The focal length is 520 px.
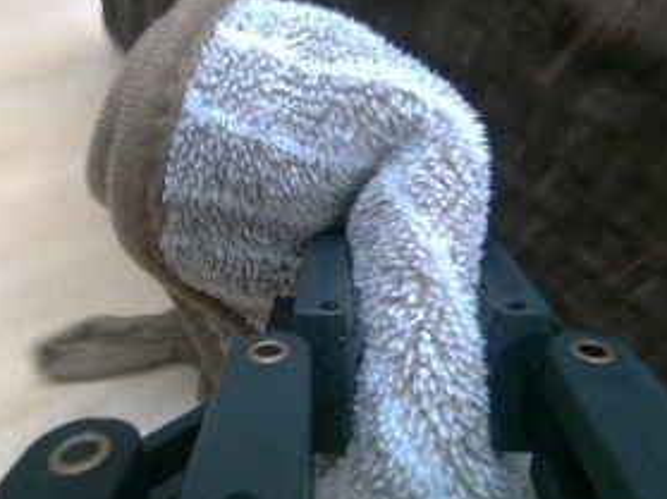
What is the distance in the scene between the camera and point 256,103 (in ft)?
0.30

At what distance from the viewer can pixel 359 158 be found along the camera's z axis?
0.09m

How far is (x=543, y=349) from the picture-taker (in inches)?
3.09

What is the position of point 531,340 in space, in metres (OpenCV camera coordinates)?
(0.030, 0.014, 0.078)

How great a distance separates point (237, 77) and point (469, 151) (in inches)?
1.67

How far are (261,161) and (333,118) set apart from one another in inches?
0.57

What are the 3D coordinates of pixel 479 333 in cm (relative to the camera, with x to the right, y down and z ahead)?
(2.3, 1.3, 8.0)

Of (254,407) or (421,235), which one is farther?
(421,235)

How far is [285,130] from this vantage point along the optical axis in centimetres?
9.1

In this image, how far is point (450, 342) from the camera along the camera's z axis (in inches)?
2.99

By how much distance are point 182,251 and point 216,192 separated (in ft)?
0.05

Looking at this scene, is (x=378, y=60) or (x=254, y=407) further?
(x=378, y=60)

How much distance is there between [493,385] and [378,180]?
0.127ft

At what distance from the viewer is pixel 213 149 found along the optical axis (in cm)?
9.1

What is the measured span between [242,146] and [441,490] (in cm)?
6.2

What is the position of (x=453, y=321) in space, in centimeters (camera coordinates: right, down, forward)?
(1.8, 1.1, 7.7)

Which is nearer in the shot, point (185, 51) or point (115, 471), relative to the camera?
point (115, 471)

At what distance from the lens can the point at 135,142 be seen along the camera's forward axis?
9.2cm

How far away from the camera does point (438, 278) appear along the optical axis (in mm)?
80

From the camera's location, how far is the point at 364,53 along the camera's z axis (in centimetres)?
9.2
